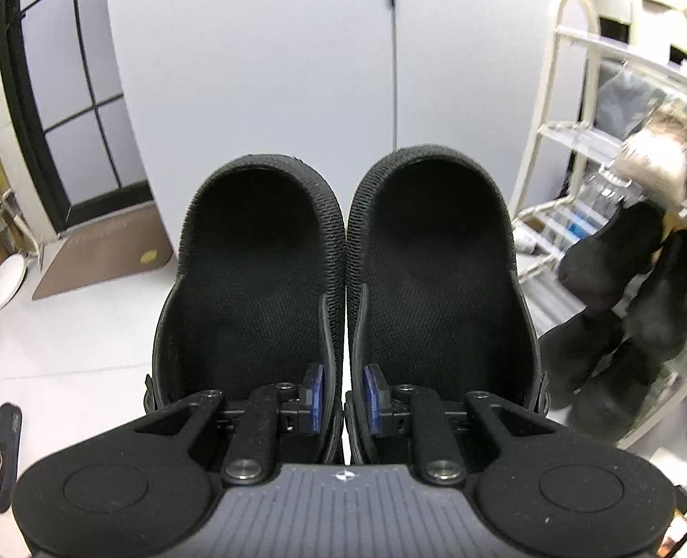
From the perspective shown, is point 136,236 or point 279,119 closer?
point 279,119

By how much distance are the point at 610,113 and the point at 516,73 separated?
0.352 meters

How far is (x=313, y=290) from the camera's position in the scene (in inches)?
6.80

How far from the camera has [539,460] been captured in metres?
0.054

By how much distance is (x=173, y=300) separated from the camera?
0.160 m

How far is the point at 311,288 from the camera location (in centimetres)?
17.3

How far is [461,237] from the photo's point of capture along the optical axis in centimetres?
17.1

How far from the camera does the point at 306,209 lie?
16.5 cm

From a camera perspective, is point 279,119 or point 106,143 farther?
point 106,143

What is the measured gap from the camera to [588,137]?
44.0 cm

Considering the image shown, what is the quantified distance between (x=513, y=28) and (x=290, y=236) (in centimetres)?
68.9

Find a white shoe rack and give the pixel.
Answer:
[587, 142]

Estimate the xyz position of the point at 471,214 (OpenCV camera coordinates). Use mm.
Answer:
(65, -34, 164)

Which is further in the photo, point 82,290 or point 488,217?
point 82,290

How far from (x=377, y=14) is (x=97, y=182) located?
1.146m

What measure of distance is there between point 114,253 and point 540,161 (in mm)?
1269

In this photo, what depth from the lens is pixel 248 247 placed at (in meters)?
0.176

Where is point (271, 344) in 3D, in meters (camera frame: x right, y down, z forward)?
(-0.039, 0.036, 0.180)
